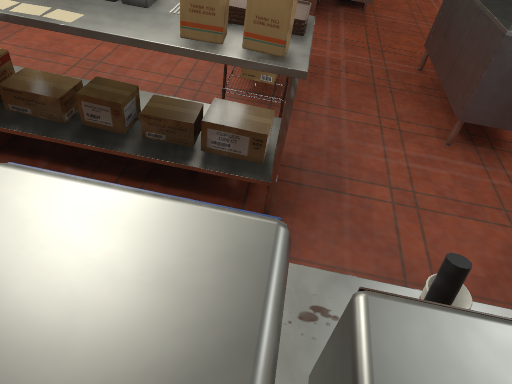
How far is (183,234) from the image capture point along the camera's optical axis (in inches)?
8.43

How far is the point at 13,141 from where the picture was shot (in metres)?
2.382

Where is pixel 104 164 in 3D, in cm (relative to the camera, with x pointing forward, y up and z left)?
(233.3, 16.8, 92.7)

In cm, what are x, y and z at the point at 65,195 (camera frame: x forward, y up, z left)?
(22.4, -0.2, 11.2)

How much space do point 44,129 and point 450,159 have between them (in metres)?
2.737

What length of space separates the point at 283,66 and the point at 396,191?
133.6 centimetres

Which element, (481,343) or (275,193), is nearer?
(481,343)

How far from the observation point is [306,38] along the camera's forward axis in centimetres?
183.0

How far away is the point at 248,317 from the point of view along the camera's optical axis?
182 mm

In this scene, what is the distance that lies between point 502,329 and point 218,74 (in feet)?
10.985

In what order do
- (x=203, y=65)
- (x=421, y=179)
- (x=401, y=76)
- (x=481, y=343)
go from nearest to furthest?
(x=481, y=343)
(x=421, y=179)
(x=203, y=65)
(x=401, y=76)

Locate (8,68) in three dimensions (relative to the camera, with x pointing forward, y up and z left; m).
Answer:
(2.254, 0.731, 1.464)

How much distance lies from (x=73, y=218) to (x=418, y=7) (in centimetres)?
681.8

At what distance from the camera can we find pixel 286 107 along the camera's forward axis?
1721 mm

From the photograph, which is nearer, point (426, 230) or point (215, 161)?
point (215, 161)

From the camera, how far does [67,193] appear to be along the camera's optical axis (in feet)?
0.741

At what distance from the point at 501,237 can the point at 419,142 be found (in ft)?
3.178

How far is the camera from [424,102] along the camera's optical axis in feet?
11.483

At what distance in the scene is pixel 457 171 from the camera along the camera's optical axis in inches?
108.50

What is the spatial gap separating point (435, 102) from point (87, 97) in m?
2.981

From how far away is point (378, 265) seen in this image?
2.024 m

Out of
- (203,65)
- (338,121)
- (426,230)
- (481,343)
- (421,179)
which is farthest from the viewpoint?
(203,65)
